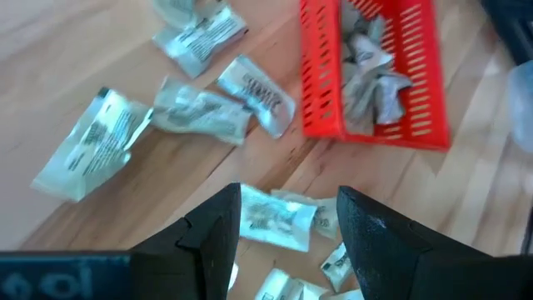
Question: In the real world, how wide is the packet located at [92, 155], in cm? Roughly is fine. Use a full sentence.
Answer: From the image, the width of the packet located at [92, 155] is estimated at 3 centimeters.

